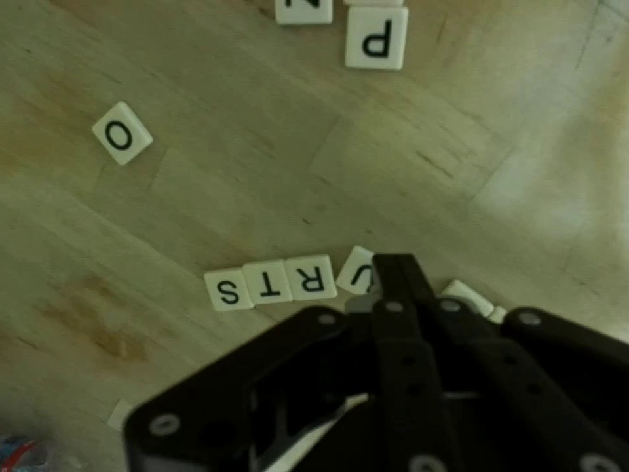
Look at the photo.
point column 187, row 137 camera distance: 7 inches
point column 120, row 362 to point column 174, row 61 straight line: 6 inches
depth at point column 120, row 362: 9 inches
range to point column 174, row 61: 7 inches
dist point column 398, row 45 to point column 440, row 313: 3 inches
